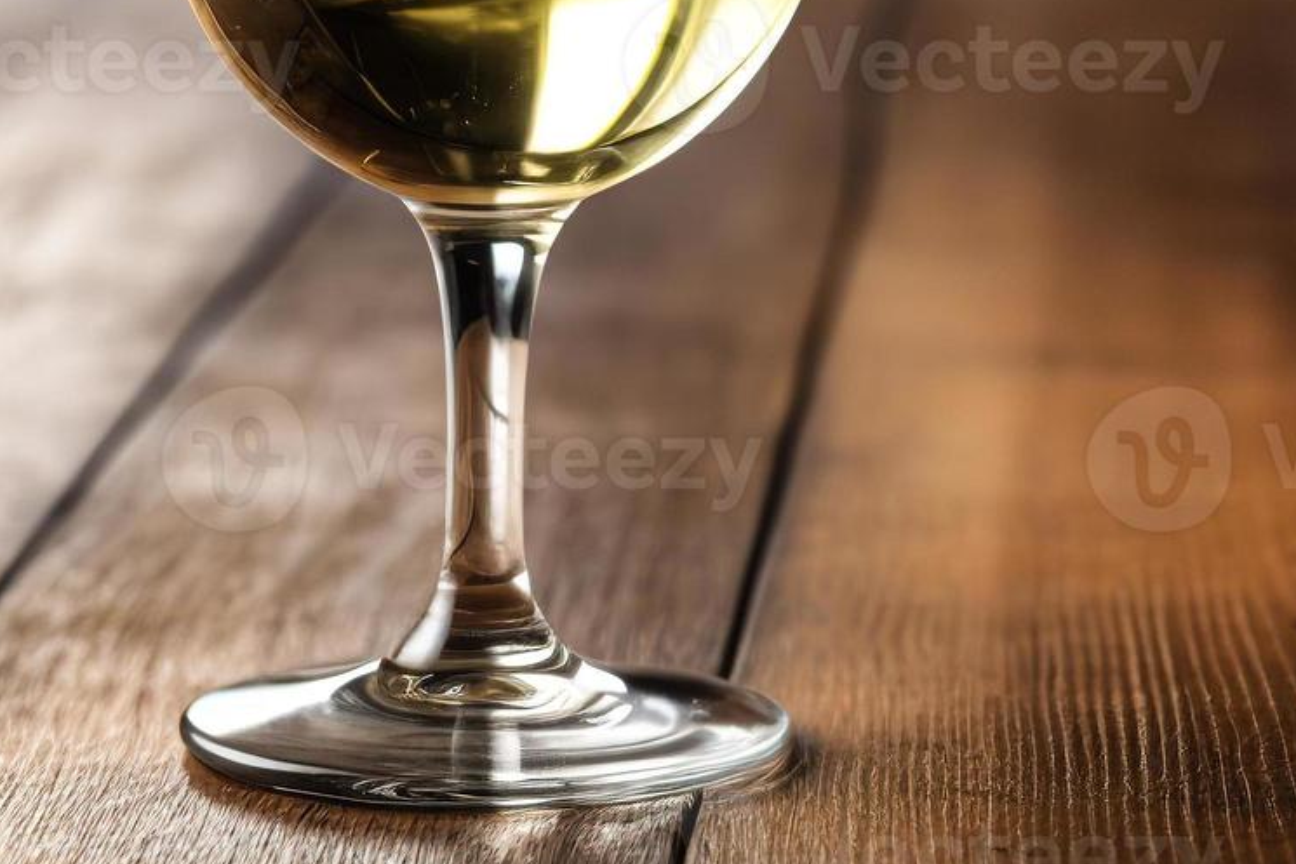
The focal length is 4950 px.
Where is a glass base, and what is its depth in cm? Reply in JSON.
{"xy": [489, 737], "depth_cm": 61.2}
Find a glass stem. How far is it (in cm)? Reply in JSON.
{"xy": [484, 463], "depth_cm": 62.6}
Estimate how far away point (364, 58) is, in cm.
60.1
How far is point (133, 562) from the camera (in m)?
0.691
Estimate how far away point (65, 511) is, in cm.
71.1
